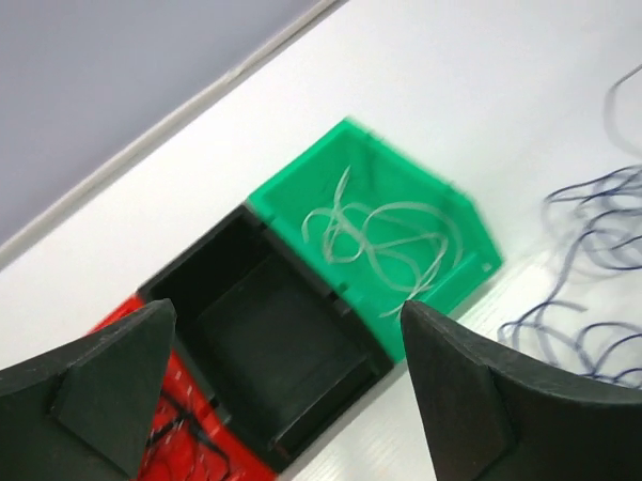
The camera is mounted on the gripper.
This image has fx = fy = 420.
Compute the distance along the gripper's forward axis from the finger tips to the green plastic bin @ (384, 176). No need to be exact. 0.21 meters
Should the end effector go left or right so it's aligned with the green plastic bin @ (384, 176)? right
